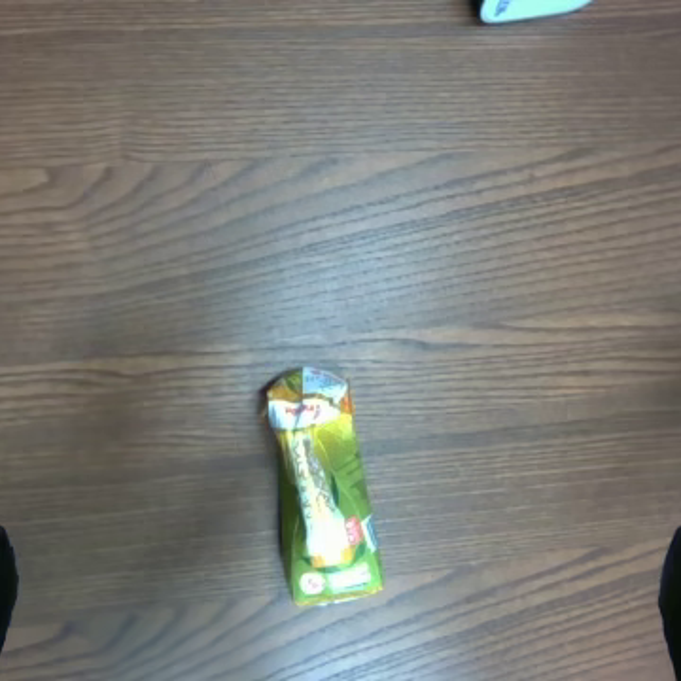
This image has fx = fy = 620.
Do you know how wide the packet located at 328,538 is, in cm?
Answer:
5.0 cm
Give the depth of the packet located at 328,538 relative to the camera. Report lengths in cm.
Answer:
35.6 cm
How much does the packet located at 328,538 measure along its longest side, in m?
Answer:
0.140 m
